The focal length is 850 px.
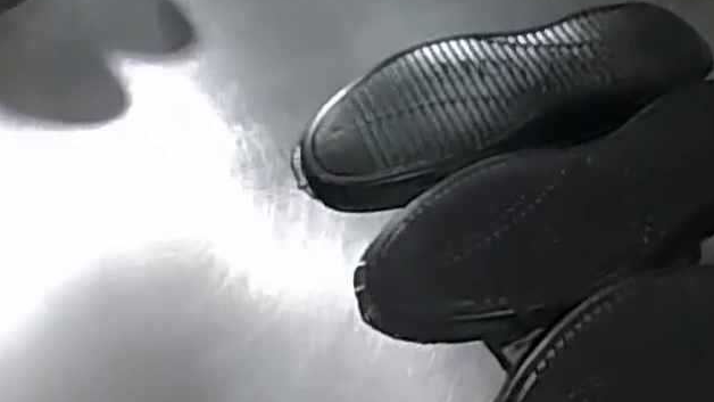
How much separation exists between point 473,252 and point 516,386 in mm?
81

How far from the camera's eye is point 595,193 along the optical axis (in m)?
0.499

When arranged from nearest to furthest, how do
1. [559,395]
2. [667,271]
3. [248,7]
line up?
[559,395], [667,271], [248,7]

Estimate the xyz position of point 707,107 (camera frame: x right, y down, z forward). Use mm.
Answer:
(220, -59, 544)

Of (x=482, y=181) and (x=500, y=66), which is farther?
(x=500, y=66)

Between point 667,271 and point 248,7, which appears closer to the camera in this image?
point 667,271

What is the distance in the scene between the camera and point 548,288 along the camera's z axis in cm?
45.8

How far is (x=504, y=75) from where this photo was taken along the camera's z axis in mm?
559

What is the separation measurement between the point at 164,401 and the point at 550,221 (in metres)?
0.316

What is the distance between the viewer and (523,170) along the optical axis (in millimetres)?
506

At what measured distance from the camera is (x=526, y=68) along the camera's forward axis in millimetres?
567

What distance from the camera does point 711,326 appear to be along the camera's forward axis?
446 millimetres

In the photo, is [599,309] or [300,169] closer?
[599,309]

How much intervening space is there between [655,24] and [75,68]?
0.564 metres

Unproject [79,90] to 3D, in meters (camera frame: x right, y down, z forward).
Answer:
(-0.279, -0.111, 0.850)

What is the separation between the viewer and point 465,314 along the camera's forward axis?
1.491ft

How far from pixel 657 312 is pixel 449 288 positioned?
10.8 cm

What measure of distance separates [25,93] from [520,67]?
546mm

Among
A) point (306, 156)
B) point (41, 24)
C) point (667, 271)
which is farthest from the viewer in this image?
point (41, 24)

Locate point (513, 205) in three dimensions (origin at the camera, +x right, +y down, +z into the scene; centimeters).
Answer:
(8.9, 0.3, 48.9)

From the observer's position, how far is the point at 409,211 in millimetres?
502

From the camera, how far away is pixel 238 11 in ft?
3.388

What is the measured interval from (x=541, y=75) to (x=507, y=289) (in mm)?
169
